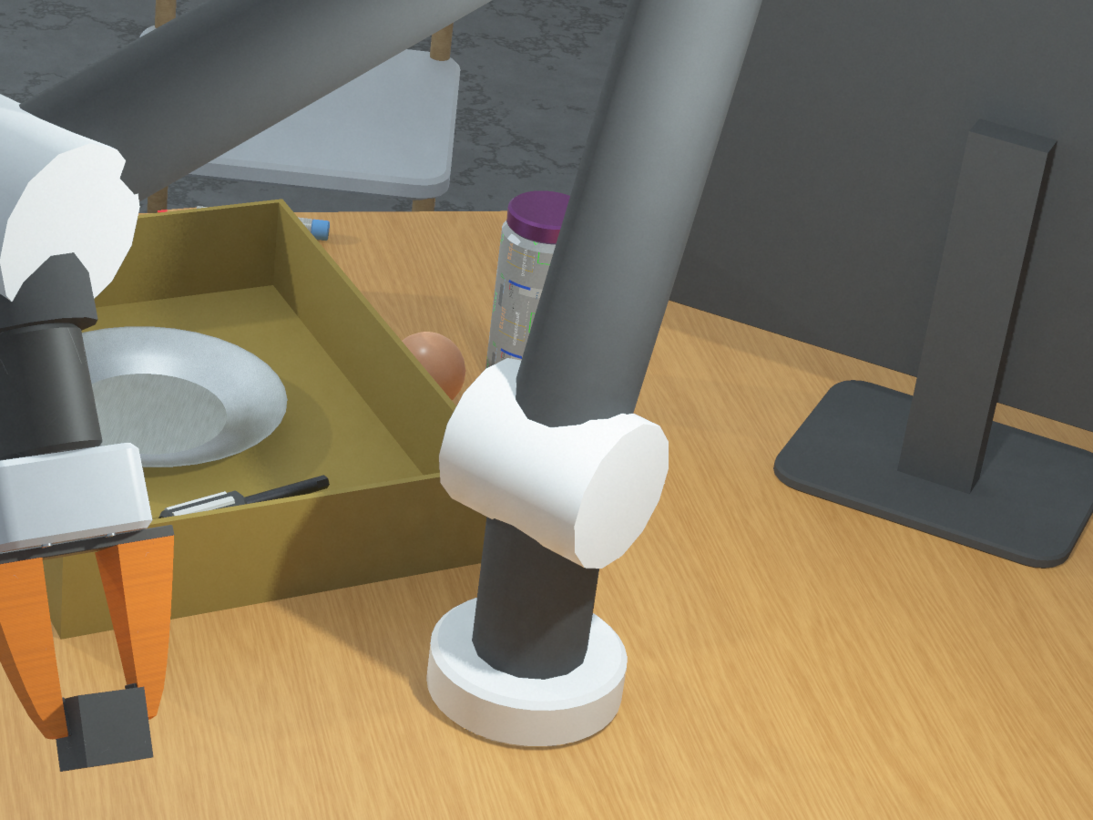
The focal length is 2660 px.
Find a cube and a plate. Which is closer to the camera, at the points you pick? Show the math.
Cube: at (106, 730), depth ≈ 129.1 cm
Plate: at (180, 394), depth ≈ 190.5 cm
Comparison: 129.1 < 190.5
Closer: cube
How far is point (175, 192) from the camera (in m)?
4.248
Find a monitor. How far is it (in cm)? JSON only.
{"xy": [919, 252], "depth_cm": 186.8}
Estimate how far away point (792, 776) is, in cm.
161.3
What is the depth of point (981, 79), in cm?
179.4
